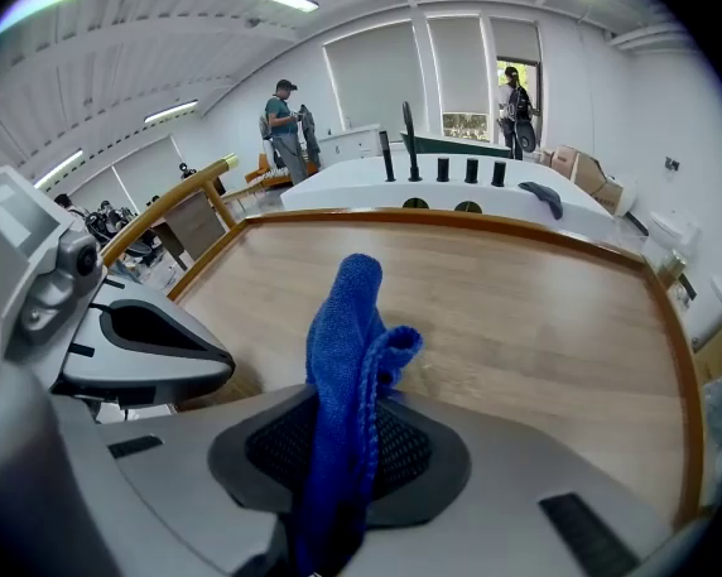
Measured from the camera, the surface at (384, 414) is 7.5 cm away.
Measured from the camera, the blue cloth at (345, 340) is 9.6 cm away.
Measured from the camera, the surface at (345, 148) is 279.5 cm away.
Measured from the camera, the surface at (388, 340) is 9.6 cm away.
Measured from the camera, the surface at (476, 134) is 245.9 cm away.
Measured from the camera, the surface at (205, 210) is 141.9 cm away.
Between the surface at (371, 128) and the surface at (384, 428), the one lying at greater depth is the surface at (371, 128).
